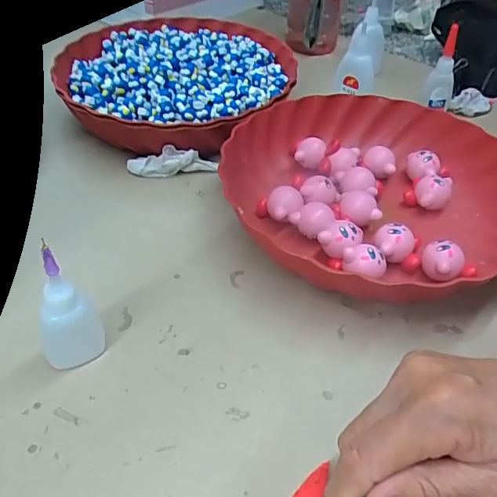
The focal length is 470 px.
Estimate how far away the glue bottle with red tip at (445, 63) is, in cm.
50.2
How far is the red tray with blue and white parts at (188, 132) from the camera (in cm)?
50.2
